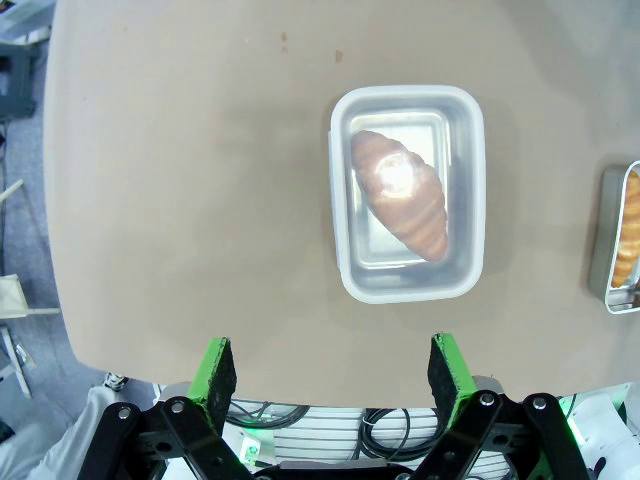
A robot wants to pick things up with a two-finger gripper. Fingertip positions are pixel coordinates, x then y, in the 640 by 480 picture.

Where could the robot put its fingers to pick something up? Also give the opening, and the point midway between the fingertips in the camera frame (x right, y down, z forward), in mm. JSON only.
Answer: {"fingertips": [[448, 182], [490, 199]], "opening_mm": 51, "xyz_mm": [153, -55, 346]}

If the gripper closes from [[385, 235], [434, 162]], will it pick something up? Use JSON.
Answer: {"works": true}

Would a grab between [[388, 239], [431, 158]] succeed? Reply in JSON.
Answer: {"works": true}

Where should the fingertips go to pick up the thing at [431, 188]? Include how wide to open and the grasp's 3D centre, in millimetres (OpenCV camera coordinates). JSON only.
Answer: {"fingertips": [[371, 226], [437, 161]], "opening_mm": 90, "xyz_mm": [81, -49, 338]}

